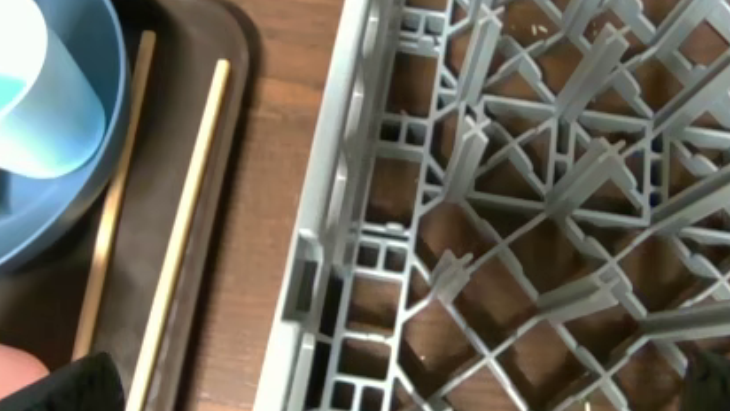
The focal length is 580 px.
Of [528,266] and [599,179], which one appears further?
[528,266]

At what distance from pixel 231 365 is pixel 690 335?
0.209 m

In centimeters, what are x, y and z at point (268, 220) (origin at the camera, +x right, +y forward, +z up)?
(-5.0, 30.7, -0.8)

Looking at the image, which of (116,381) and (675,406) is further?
(675,406)

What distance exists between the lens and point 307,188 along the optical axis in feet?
0.677

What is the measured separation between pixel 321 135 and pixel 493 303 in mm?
135

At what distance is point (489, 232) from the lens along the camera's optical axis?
0.282m

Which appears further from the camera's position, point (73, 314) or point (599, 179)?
point (73, 314)

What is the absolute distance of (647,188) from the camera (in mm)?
289

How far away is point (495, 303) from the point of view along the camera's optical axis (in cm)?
29.0

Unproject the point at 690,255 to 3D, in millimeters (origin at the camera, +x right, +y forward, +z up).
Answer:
(162, 279, -25)

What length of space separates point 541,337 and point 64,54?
0.854 ft

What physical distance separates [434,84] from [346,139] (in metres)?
0.100

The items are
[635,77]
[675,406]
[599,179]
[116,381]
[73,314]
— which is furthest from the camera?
[635,77]

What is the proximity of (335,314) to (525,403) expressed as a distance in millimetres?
98

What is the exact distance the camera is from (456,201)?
0.970ft

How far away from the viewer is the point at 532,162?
0.988ft

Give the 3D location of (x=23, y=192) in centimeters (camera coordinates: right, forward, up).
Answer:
(-17.9, 30.9, 0.7)

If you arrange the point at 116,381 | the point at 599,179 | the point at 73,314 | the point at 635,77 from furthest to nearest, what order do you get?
the point at 635,77
the point at 73,314
the point at 599,179
the point at 116,381

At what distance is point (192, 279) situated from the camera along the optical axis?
0.942 feet

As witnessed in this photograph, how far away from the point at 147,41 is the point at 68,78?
7.7 centimetres

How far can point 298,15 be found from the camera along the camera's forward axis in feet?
1.117

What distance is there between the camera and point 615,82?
30.9 cm
